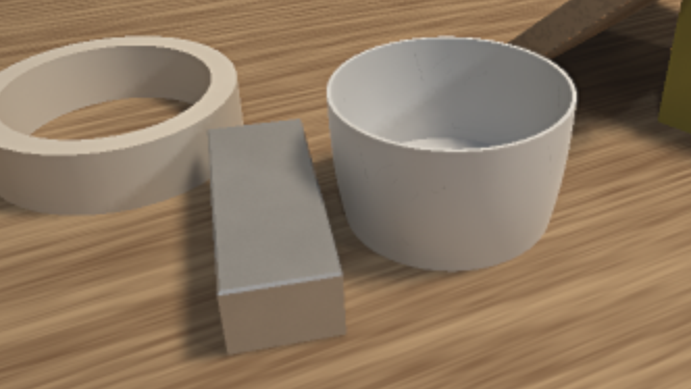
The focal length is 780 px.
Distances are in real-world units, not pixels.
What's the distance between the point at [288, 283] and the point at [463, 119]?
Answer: 0.113 m
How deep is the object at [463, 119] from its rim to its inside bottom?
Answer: 0.039 m
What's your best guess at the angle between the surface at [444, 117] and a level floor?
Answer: 83°
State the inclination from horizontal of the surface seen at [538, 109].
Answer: 87°
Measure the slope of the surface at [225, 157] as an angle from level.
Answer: 0°
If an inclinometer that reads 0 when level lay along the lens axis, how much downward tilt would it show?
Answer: 35°
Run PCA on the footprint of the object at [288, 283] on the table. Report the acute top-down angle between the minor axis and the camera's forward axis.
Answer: 80°
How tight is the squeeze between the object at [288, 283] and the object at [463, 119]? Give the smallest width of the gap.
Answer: 0.006 m
